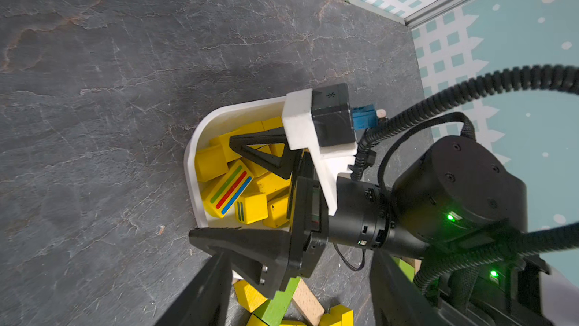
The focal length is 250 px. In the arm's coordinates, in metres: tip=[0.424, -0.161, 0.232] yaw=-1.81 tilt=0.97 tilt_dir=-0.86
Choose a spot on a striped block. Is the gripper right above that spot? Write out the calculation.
Striped block: at (226, 188)
Spot straight below the gripper: (165, 226)
Gap right in the picture ~ 0.048 m
Gap up in the picture ~ 0.036 m
Picture right, in the arm's axes = (cos(yaw), sin(yaw)) = (cos(-1.81), sin(-1.81)) = (-0.237, -0.972)
Picture up, in the arm's axes = (-sin(yaw), cos(yaw)) = (0.972, -0.237)
Move = gap right * picture right + gap up * picture up = 0.048 * (-0.237, -0.972) + 0.036 * (0.972, -0.237) = (0.024, -0.055) m
New position = tip + move = (0.424, -0.161) + (0.024, -0.055) = (0.448, -0.216) m
Length of the move = sqrt(0.024**2 + (-0.055)**2) = 0.060 m
Lined up (within 0.02 m)? 0.060 >= 0.02, so no
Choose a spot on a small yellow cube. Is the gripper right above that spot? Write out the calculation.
Small yellow cube: at (343, 312)
Spot straight below the gripper: (165, 226)
Gap right in the picture ~ 0.251 m
Gap up in the picture ~ -0.126 m
Picture right, in the arm's axes = (cos(yaw), sin(yaw)) = (cos(-1.81), sin(-1.81)) = (-0.237, -0.972)
Picture up, in the arm's axes = (-sin(yaw), cos(yaw)) = (0.972, -0.237)
Move = gap right * picture right + gap up * picture up = 0.251 * (-0.237, -0.972) + (-0.126) * (0.972, -0.237) = (-0.182, -0.214) m
New position = tip + move = (0.424, -0.161) + (-0.182, -0.214) = (0.242, -0.375) m
Length of the move = sqrt((-0.182)**2 + (-0.214)**2) = 0.281 m
Lined up (within 0.02 m)? 0.281 >= 0.02, so no
